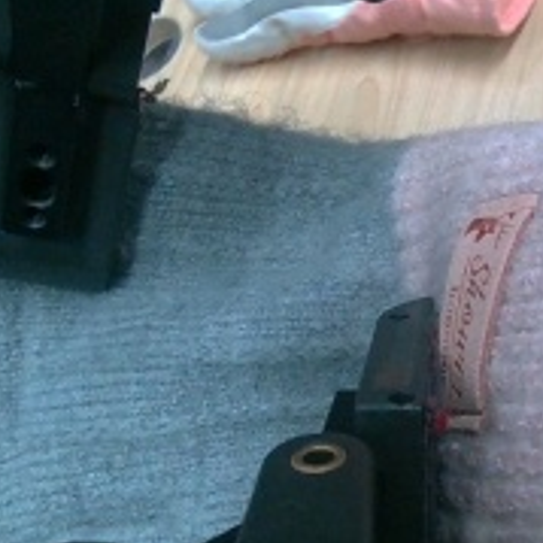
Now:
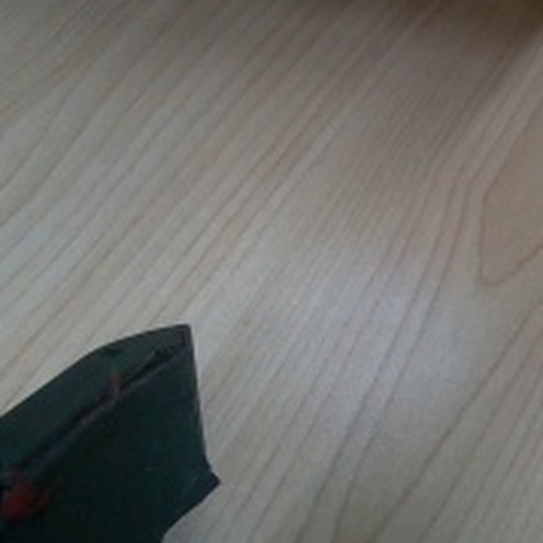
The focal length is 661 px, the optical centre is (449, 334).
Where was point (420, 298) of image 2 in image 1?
out of view
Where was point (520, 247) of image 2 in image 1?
out of view
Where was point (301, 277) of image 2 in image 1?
out of view
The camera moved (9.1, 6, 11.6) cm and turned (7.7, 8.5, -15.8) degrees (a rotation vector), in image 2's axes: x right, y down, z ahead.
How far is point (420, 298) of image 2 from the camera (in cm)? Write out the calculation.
Same point in image 1: out of view, so can't triangulate
Depth ≈ 13.2 cm
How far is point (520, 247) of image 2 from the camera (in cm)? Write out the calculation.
Same point in image 1: out of view, so can't triangulate
Depth ≈ 13.7 cm
